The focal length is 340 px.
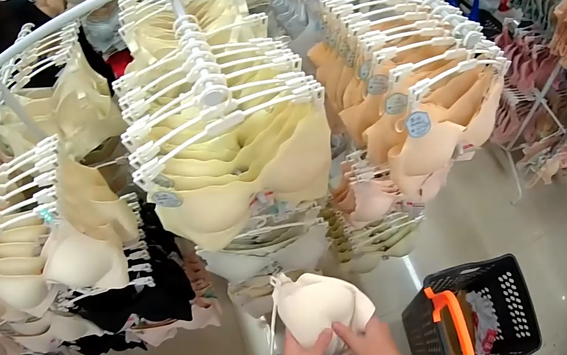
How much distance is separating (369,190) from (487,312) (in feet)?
2.886

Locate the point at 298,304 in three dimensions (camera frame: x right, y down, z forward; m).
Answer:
(0.022, 0.182, 0.462)

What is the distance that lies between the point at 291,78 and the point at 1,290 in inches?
25.63

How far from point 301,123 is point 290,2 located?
490 millimetres

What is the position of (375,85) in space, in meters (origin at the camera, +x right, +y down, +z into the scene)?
(0.154, -0.158, 0.541)

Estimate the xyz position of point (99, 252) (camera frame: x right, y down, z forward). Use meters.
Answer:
(-0.302, 0.114, 0.487)

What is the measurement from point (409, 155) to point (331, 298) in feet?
0.826

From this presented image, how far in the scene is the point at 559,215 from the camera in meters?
1.710

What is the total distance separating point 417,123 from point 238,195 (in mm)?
290

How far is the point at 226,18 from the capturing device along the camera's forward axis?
0.714 meters

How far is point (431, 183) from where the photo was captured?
835 millimetres

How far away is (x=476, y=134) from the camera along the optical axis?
541 mm

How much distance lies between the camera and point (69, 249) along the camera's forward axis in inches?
17.67

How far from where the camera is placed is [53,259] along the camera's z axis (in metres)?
0.443

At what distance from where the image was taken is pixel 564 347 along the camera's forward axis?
1.148 m

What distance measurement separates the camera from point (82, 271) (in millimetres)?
489

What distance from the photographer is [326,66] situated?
0.682 m
